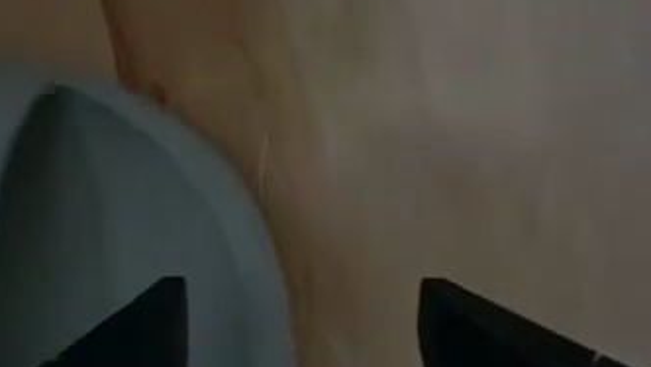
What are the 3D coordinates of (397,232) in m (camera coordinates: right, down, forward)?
(0.016, 0.012, 0.151)

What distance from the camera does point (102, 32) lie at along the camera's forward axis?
0.165m

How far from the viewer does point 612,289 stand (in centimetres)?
14.4

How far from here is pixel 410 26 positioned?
0.152 meters

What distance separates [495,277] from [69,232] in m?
0.100

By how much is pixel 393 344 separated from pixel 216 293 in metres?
0.043

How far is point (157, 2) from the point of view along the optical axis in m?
0.163

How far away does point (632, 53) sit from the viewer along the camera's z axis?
14.4 centimetres

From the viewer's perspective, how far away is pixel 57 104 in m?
0.141

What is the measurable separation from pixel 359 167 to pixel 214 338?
53 mm

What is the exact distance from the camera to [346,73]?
154 millimetres

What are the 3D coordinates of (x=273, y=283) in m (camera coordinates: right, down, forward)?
(-0.012, 0.023, 0.145)

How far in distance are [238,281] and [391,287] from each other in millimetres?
36

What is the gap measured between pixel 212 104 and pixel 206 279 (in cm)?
4.4

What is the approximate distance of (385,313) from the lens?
15.1 cm

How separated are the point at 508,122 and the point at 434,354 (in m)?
0.066

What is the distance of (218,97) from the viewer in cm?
15.9

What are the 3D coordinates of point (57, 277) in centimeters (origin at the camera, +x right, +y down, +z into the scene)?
(-6.5, 2.3, 14.7)
